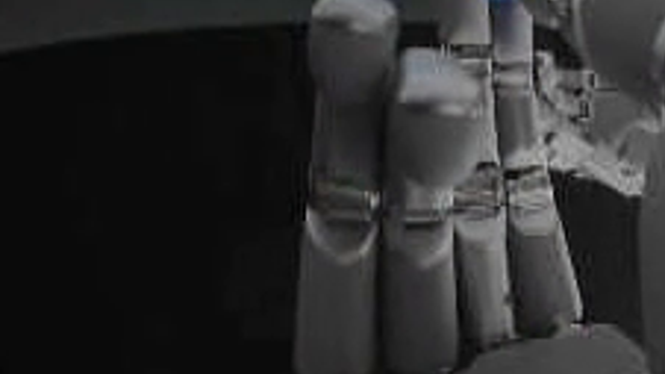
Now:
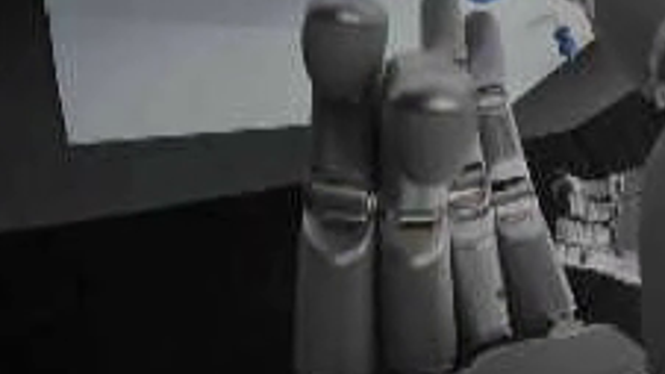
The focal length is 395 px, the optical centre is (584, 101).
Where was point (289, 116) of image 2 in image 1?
out of view
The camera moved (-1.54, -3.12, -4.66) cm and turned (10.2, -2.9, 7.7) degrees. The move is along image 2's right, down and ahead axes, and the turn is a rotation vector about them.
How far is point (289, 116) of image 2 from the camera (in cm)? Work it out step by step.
In image 1: out of view, so can't triangulate
Estimated depth ≈ 20.8 cm
